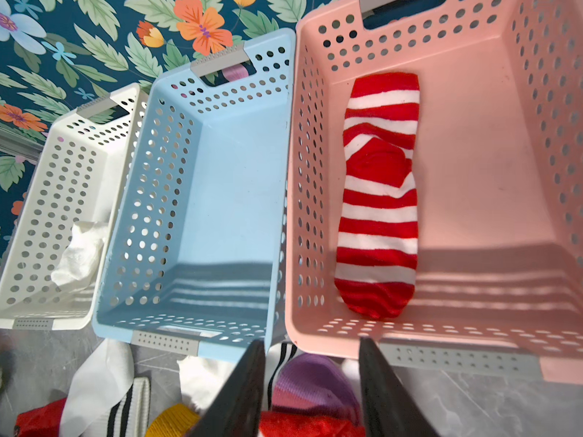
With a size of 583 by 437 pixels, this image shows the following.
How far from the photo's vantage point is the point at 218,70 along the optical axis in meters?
0.31

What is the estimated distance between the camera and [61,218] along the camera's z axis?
1.350ft

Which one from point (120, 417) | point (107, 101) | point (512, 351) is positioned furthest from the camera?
point (107, 101)

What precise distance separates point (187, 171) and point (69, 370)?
0.33m

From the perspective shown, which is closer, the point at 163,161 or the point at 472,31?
the point at 472,31

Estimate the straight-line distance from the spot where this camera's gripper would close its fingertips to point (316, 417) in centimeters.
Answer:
13.4

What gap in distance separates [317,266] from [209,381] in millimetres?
176

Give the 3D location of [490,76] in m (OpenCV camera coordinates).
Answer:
(0.203, -0.135, 0.235)

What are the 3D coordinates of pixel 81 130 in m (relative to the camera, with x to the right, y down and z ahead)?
(-0.354, -0.140, 0.431)

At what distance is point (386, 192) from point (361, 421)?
0.19 m

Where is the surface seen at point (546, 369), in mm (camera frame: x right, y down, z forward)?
(129, 71, 118)

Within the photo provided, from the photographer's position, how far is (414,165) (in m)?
0.25

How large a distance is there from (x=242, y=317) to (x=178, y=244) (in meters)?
0.14

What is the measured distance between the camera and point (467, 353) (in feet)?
0.44

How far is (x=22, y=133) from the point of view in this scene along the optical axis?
1.942ft

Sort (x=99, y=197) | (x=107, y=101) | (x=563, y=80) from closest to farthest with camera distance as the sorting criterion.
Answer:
(x=563, y=80) < (x=107, y=101) < (x=99, y=197)

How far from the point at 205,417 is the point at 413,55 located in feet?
1.12

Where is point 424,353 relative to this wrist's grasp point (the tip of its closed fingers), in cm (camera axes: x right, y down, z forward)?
(7.2, 2.6, 4.5)

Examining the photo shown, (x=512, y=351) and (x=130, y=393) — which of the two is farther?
(x=130, y=393)

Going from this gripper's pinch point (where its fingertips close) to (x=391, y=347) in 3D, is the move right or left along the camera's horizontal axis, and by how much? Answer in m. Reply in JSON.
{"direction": "right", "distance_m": 0.055}

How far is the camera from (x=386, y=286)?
0.21 m

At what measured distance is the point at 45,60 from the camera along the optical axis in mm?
404

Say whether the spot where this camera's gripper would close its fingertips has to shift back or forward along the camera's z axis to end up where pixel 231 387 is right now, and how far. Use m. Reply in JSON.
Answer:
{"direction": "back", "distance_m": 0.026}

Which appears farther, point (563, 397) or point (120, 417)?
point (120, 417)

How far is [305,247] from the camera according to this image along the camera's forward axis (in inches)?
8.45

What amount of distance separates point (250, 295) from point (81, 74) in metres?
0.46

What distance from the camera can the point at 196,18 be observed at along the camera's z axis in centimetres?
33.0
